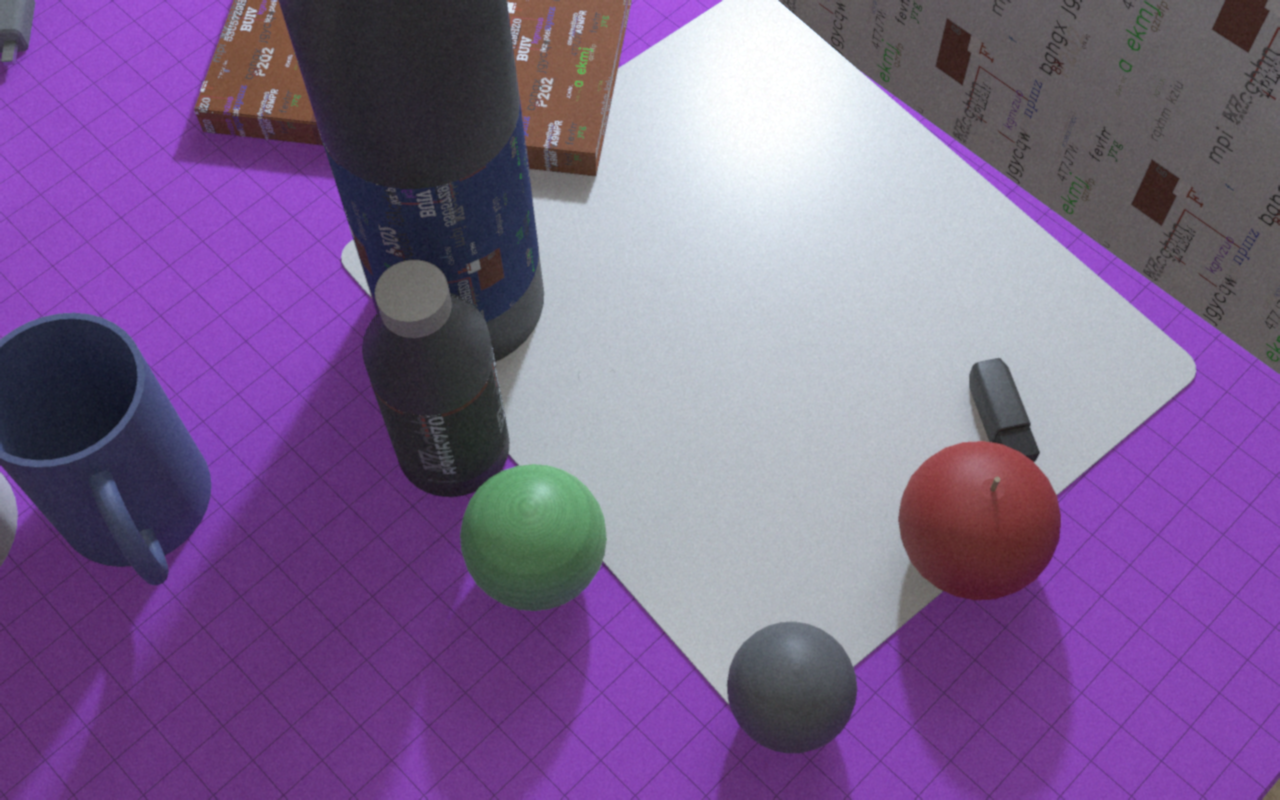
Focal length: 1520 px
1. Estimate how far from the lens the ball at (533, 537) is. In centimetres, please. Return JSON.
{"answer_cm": 66.1}
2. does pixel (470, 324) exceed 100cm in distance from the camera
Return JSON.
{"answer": false}
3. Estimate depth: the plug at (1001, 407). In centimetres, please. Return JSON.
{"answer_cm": 73.9}
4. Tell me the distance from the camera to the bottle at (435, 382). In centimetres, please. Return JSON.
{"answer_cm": 64.9}
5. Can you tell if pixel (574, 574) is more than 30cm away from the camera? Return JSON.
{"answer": true}
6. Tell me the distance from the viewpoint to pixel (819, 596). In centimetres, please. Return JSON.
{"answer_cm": 71.4}
